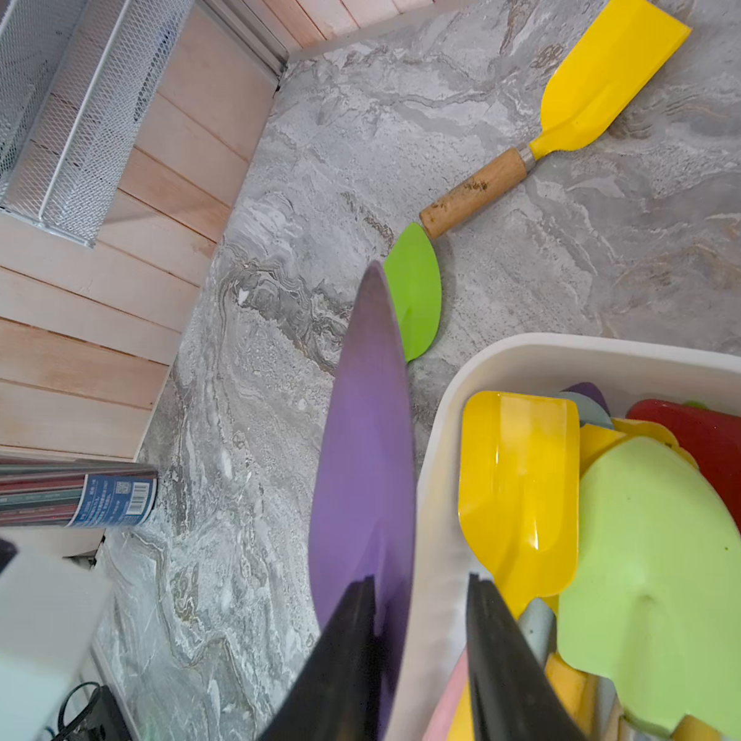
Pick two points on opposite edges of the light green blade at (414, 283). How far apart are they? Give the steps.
Physical size ≈ 9.2 cm
Edge pixels: (402, 232), (430, 346)
Size in pixels = √((430 − 402)² + (346 − 232)²) = 117 px
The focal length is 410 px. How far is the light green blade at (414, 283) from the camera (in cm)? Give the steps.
Distance = focal length × physical size ÷ size in pixels = 410 × 9.2 ÷ 117 = 32.2 cm
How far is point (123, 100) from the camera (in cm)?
42.4
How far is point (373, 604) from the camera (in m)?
0.087
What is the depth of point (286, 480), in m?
0.362
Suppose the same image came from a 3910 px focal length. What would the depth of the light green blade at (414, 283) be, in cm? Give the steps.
Distance = focal length × physical size ÷ size in pixels = 3910 × 9.2 ÷ 117 = 307.5 cm
